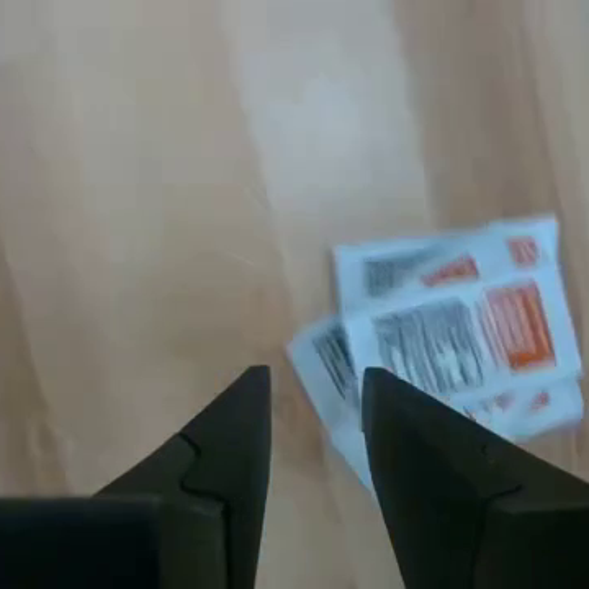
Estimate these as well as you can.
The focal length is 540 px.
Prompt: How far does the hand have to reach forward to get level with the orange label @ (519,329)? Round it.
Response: 4 cm

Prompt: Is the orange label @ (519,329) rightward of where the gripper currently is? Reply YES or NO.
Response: YES

